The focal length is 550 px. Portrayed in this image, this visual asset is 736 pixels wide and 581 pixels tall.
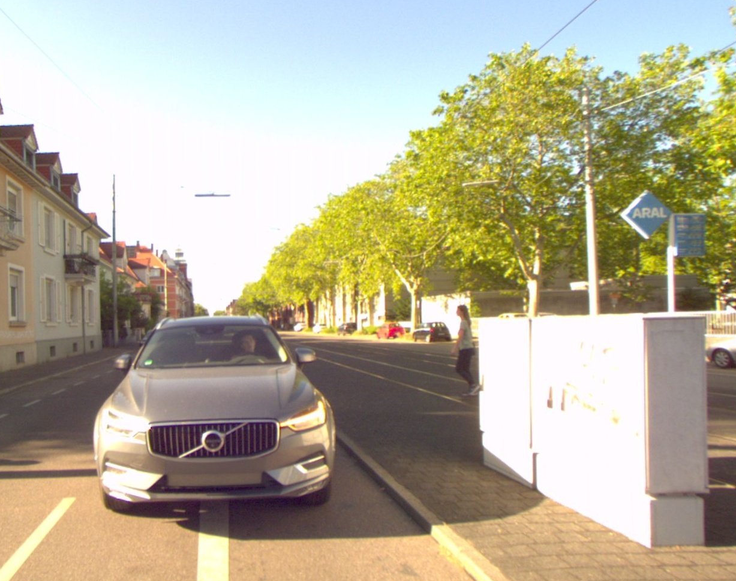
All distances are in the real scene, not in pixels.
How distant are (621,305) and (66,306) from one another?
142 feet

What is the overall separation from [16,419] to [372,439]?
6.68m

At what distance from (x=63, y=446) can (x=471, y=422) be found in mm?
6023

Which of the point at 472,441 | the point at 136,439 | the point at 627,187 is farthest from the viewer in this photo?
the point at 627,187

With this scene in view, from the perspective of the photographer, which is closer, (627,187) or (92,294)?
(92,294)

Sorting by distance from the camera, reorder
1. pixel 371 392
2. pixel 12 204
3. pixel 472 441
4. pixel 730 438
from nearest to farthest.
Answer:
1. pixel 472 441
2. pixel 730 438
3. pixel 371 392
4. pixel 12 204

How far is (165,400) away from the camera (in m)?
4.11

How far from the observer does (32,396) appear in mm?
11646

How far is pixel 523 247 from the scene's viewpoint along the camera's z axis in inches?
1432

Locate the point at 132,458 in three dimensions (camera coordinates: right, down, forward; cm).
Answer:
(-163, 117, 345)

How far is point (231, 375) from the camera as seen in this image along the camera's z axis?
19.2 ft

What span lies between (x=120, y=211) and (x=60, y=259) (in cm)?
1282

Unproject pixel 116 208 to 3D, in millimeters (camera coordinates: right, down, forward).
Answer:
(-17691, -5923, 35592)

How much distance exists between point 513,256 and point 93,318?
87.1ft

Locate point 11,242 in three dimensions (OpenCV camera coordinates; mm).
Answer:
(-11058, -1603, 14835)

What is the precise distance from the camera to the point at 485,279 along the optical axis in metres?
75.5

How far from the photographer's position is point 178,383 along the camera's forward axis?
484 centimetres

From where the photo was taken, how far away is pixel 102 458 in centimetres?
354

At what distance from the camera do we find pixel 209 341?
5498mm

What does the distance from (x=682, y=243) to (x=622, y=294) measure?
20.3 metres

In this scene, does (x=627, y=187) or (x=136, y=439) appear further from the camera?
(x=627, y=187)

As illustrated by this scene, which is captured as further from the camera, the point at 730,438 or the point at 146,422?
the point at 730,438

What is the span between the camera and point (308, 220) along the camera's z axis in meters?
77.1
